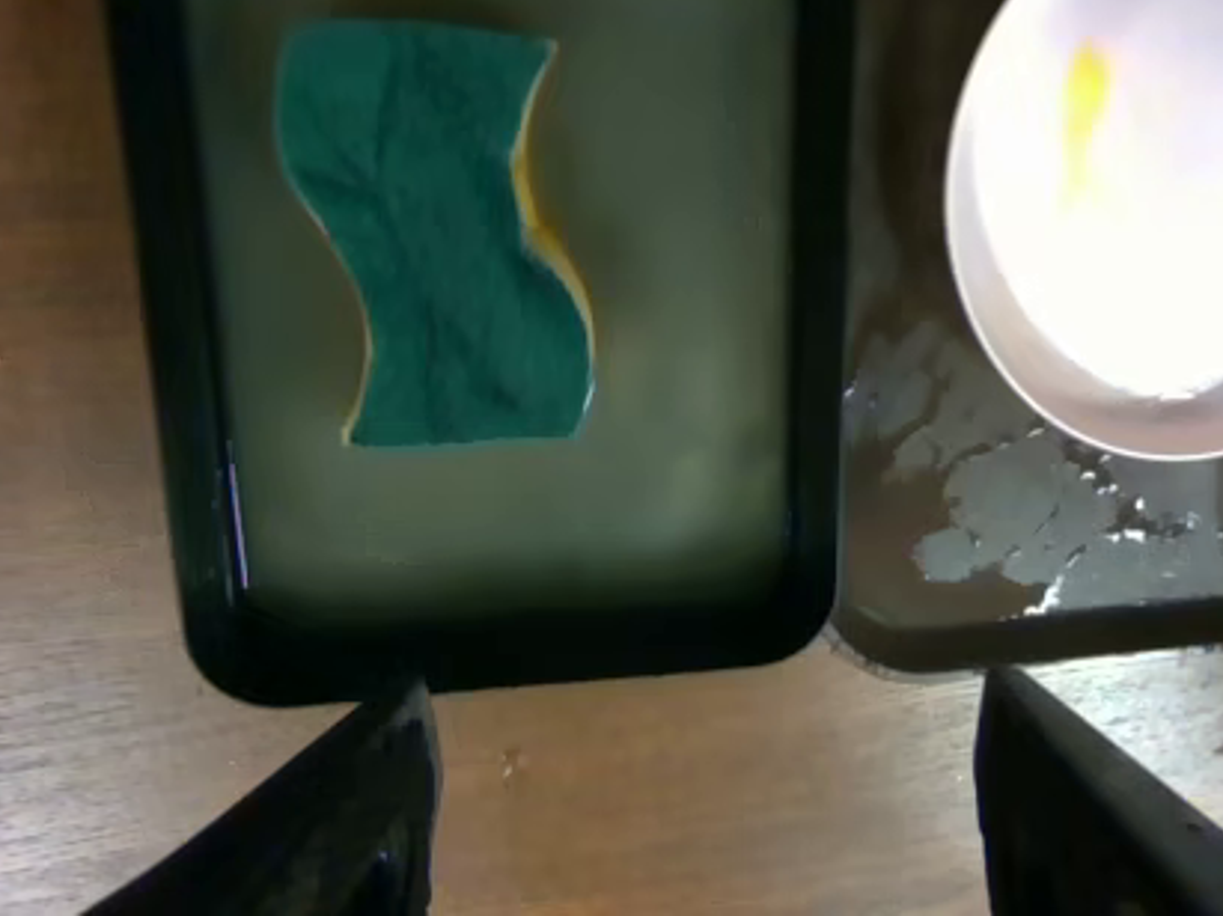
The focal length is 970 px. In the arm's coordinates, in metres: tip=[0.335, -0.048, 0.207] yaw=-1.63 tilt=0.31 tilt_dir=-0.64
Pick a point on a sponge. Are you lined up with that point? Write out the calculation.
Sponge: at (441, 233)
Going straight down, the gripper lands at: (597, 369)
Error right in the picture ≈ -0.041 m
Error up in the picture ≈ 0.039 m
Picture right, in the arm's axes = (cos(yaw), sin(yaw)) = (cos(-1.63), sin(-1.63)) = (-0.059, -0.998)
Picture up, in the arm's axes = (-sin(yaw), cos(yaw)) = (0.998, -0.059)
Move = error right × picture right + error up × picture up = -0.041 × (-0.059, -0.998) + 0.039 × (0.998, -0.059) = (0.041, 0.039) m
Target = tip + move = (0.335, -0.048) + (0.041, 0.039) = (0.376, -0.009) m
Distance to move = √(0.041² + 0.039²) = 0.057 m
Lined up (within 0.02 m)? 0.057 ≥ 0.02, so no
